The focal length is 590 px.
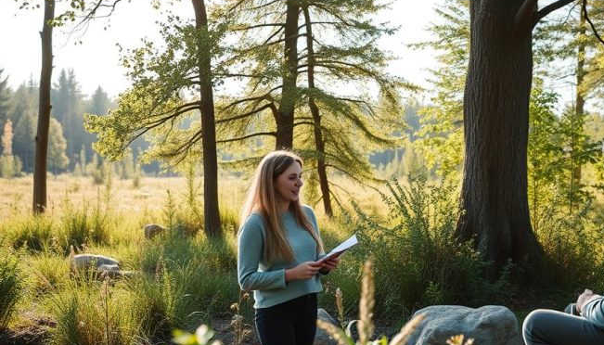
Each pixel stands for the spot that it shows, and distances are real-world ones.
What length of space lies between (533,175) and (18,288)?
6.56 metres

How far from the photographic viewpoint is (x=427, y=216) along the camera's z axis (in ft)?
19.6

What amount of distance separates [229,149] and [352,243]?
10928 millimetres

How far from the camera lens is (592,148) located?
9306 mm

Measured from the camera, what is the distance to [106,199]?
436 inches

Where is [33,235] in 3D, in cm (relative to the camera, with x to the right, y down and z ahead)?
(-428, 102, 1005)

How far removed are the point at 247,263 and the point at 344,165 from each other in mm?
10712

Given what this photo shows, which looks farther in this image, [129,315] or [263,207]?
[129,315]

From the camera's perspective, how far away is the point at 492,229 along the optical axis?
625cm

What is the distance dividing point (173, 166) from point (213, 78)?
3.06 metres

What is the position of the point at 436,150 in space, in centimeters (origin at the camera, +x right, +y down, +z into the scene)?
(297, -48, 1278)

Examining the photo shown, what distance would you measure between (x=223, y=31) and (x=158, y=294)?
555 cm

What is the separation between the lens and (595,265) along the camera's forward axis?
618 centimetres

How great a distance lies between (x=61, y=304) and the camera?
482cm

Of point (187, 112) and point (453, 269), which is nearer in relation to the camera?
point (453, 269)

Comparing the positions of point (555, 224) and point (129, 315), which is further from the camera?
point (555, 224)

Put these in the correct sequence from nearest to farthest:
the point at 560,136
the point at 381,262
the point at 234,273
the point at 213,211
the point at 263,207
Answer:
the point at 263,207, the point at 381,262, the point at 234,273, the point at 560,136, the point at 213,211

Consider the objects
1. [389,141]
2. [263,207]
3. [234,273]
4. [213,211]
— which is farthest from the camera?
[389,141]

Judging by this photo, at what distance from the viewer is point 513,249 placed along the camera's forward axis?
250 inches

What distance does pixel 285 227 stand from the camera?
135 inches

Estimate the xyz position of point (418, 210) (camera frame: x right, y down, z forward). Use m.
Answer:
(1.19, 0.38, 5.89)

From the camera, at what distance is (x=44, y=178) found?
42.2 feet

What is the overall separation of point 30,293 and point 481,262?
4.50m
